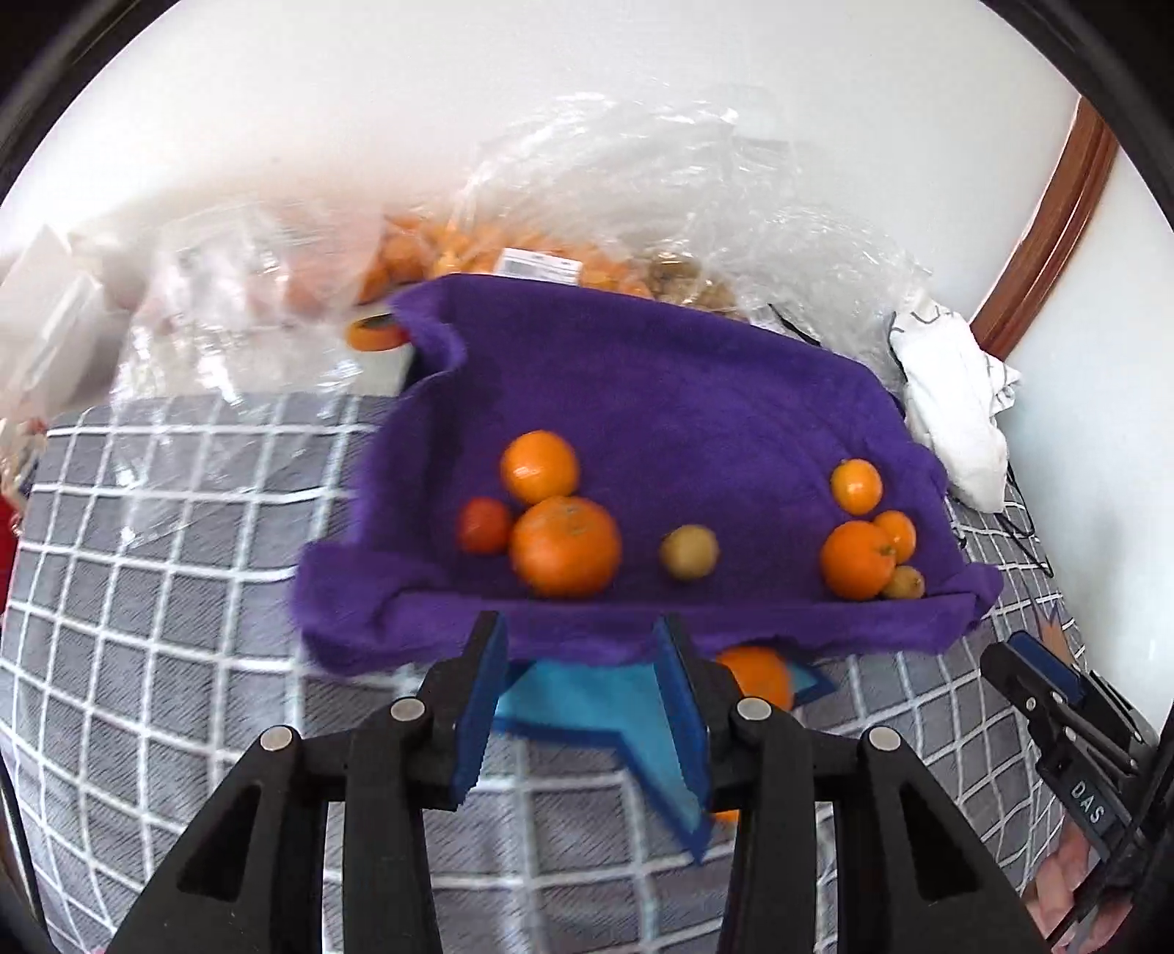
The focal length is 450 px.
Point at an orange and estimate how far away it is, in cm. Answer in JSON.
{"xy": [564, 544], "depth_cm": 16.5}
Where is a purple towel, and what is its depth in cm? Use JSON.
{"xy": [723, 425], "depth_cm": 26.9}
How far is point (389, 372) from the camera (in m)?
0.242
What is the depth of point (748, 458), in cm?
25.8
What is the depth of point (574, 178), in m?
0.274
